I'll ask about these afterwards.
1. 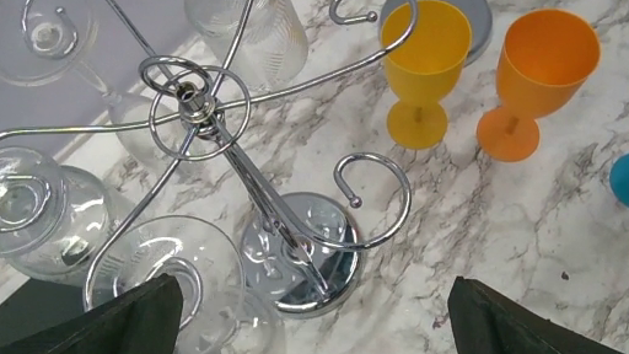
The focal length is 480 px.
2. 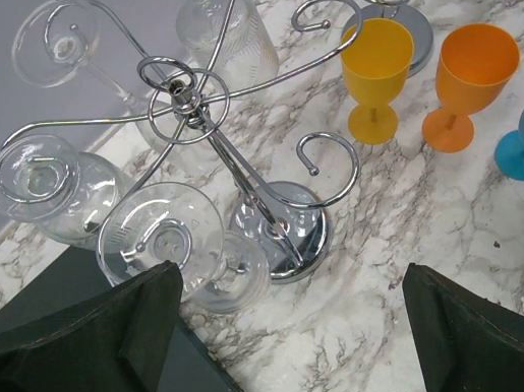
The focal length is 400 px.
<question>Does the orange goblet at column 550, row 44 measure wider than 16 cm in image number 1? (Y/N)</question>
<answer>N</answer>
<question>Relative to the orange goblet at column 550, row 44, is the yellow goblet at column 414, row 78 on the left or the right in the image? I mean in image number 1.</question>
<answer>left</answer>
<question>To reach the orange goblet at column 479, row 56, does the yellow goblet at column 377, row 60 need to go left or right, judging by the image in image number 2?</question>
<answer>right</answer>
